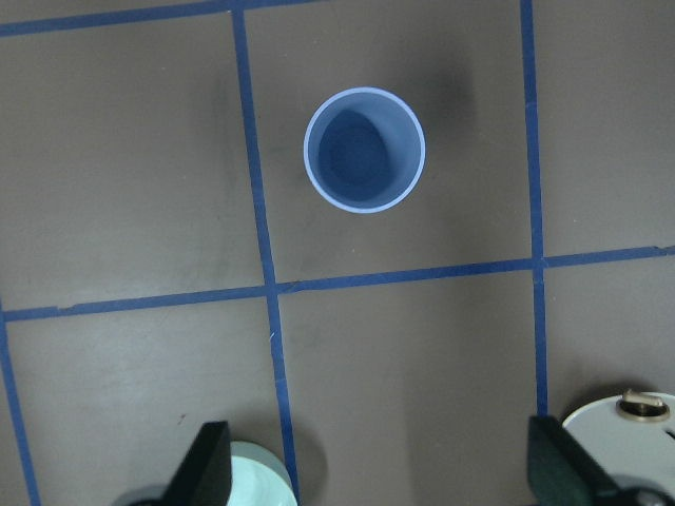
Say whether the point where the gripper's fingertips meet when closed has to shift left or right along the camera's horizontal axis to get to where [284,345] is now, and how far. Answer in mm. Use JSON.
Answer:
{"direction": "left", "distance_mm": 62}

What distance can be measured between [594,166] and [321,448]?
1.152 feet

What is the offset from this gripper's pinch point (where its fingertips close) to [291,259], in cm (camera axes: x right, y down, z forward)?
(-5.4, -5.2, 27.1)

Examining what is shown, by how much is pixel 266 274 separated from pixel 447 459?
0.243 metres

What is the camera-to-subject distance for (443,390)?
0.451 m

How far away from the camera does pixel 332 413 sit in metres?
0.453

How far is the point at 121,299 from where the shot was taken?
436 millimetres

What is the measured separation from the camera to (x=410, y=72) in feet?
1.340

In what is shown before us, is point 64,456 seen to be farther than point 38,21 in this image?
Yes

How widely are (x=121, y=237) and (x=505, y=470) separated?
41.2 centimetres

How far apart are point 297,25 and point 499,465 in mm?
433

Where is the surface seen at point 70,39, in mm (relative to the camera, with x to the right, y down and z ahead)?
(-222, -176, 402)

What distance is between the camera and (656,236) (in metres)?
0.430

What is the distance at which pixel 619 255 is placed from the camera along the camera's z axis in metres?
0.433

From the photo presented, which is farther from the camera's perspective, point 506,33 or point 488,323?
point 488,323

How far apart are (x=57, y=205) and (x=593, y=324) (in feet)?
1.588

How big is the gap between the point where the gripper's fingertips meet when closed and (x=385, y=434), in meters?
0.318

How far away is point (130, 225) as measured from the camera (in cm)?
42.5

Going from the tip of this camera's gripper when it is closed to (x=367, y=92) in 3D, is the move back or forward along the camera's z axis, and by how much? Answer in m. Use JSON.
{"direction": "forward", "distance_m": 0.151}

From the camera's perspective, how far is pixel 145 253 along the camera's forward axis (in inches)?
16.90

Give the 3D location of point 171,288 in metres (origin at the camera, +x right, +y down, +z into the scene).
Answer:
(-0.149, 0.031, 0.434)

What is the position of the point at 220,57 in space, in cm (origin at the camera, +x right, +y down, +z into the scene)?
(-9.8, -16.2, 40.5)

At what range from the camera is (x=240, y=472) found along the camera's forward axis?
459 millimetres

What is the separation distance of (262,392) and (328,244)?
0.150 m
